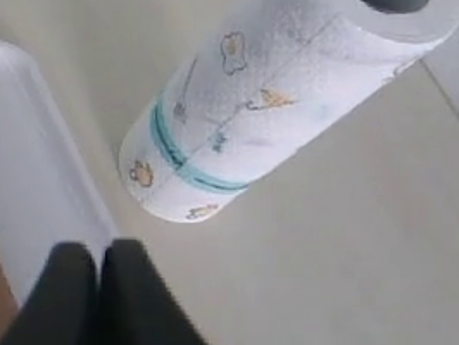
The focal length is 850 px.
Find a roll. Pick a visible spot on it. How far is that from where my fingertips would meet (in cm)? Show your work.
Where the fingertips would meet: at (104, 303), depth ≈ 12.0 cm
Roll: at (232, 125), depth ≈ 45.0 cm
Ahead = object depth − fingertip depth = 45.0 − 12.0 = 33.0 cm
Right of the fingertips ≈ 6.6 cm
Down from the fingertips ≈ -0.7 cm
Distance = √(ahead² + right² + down²) = √(33.0² + 6.6² + (-0.7)²) = 33.7 cm
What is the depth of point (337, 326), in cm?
56.4
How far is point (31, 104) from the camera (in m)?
0.568
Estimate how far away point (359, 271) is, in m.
0.587
